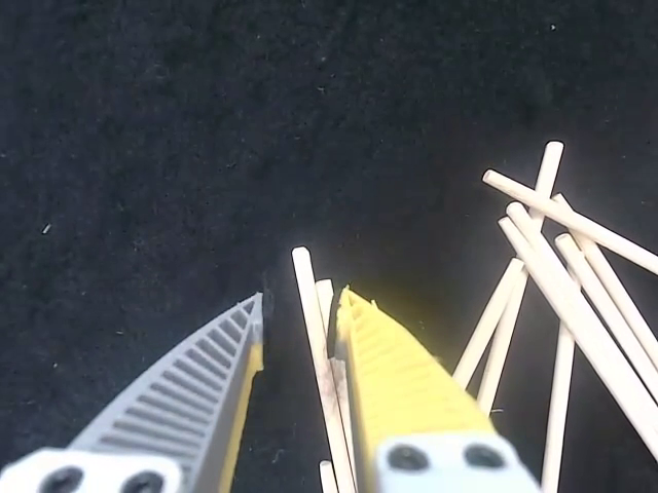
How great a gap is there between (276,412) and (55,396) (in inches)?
2.81

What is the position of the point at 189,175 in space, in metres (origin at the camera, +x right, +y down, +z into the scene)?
(-0.042, -0.022, 0.156)

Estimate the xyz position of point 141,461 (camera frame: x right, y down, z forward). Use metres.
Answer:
(-0.028, 0.035, 0.074)

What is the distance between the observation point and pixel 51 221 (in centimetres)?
15.1

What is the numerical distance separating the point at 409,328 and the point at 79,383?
0.112 metres

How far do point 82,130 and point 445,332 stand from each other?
5.54 inches

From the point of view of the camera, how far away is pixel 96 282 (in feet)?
0.499

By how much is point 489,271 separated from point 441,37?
0.086 m

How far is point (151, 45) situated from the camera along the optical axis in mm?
154

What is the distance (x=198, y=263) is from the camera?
0.512 ft

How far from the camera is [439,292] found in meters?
0.168

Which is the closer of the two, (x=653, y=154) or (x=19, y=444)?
(x=19, y=444)

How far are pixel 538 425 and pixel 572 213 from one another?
3.13 inches

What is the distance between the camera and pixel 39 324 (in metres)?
0.150

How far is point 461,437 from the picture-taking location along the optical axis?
0.080 m

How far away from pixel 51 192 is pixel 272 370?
0.092 meters

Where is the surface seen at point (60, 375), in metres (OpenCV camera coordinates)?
(-0.083, 0.043, 0.151)

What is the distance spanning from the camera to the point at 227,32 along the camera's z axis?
157 mm

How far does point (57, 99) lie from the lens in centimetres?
15.1
